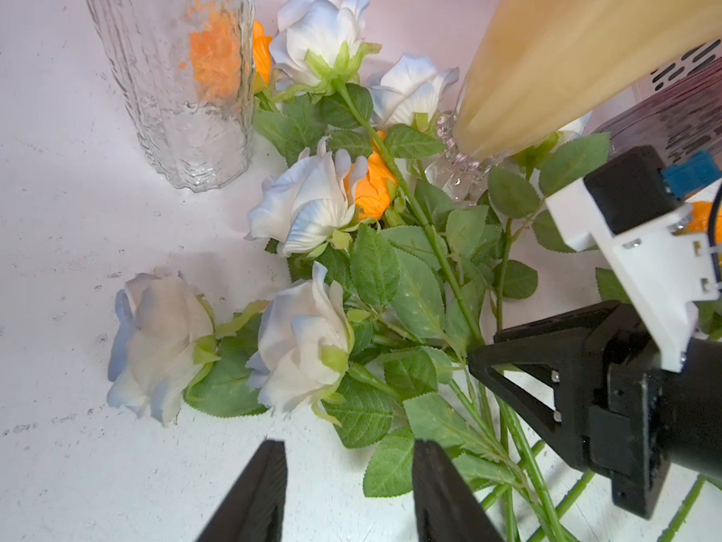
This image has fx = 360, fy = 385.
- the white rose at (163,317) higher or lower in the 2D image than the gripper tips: higher
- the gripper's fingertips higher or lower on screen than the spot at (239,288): lower
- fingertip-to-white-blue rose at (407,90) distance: 26.4 cm
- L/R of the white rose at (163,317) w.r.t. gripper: left
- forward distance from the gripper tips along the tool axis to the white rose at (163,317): 9.0 cm
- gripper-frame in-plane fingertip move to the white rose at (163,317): 9.4 cm left, 2.2 cm down
